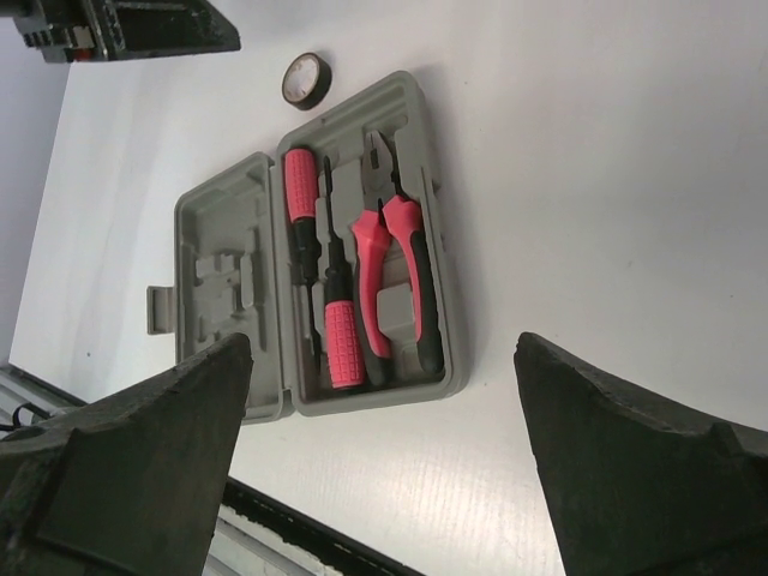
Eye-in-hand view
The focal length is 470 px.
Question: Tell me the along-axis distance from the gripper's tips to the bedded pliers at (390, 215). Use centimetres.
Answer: 12.8 cm in the pointing direction.

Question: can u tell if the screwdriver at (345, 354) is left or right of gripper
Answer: Pretty sure it's left.

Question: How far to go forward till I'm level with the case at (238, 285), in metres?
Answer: About 0.153 m.

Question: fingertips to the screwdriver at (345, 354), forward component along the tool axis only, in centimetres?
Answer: About 6.6 cm, forward only.

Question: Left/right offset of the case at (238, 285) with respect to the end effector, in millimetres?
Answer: 115 mm to the left or so.

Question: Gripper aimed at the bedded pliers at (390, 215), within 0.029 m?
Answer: no

